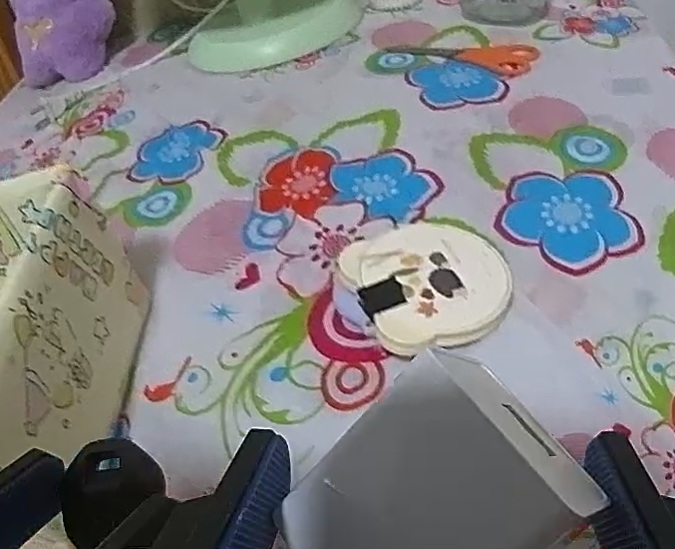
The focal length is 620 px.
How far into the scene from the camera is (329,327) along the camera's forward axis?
0.30m

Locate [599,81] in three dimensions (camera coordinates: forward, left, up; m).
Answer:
(0.410, -0.190, 0.145)

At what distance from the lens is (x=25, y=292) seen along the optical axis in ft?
0.73

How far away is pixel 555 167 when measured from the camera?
349mm

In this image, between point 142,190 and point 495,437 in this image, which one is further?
point 142,190

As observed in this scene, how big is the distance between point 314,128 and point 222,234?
0.374 feet

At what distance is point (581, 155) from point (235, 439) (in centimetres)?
26.0

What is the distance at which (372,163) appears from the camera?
386 millimetres

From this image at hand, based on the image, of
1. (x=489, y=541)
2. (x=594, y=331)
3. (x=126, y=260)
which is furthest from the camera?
(x=126, y=260)

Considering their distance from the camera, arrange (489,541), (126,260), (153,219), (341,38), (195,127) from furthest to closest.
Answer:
(341,38) → (195,127) → (153,219) → (126,260) → (489,541)

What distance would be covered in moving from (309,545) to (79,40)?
0.63 m

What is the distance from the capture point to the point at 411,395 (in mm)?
99

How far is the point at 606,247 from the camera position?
0.972 ft

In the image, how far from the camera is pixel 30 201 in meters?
0.28

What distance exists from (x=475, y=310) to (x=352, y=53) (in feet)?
1.04

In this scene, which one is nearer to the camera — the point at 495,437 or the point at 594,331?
the point at 495,437

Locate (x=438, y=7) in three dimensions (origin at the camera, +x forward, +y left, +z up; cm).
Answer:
(55.1, -9.0, 25.9)

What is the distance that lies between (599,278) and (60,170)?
26.8 cm

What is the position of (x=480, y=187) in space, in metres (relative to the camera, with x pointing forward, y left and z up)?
(0.348, -0.082, 0.051)

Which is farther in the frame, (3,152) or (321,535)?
(3,152)

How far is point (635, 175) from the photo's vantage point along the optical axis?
0.33 metres

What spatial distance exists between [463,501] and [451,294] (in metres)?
0.19

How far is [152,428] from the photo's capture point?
27.6cm
